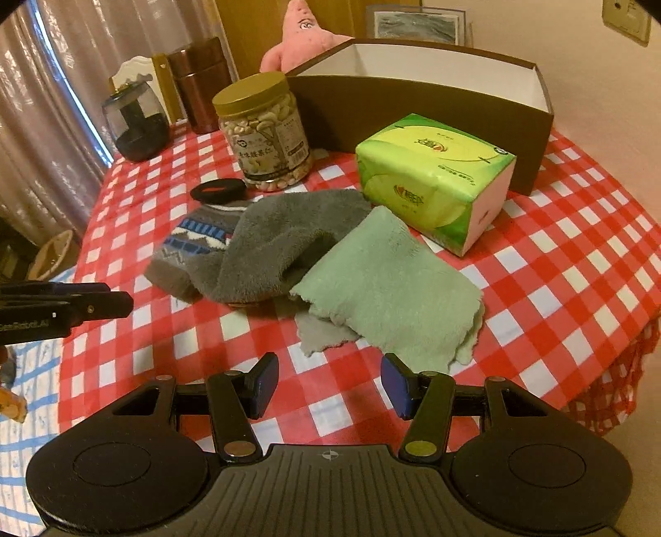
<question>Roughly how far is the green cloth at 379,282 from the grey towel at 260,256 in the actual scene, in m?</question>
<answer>About 0.099 m.</answer>
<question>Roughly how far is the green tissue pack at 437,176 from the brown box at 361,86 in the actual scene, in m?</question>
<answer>About 0.167 m.</answer>
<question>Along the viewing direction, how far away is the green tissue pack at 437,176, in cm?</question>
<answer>About 23.2 cm.</answer>
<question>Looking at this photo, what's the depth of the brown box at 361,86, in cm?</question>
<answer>About 30.5 cm.</answer>
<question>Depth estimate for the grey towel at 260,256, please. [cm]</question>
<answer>About 24.9 cm.</answer>
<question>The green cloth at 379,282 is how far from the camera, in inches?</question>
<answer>About 8.9 in.</answer>
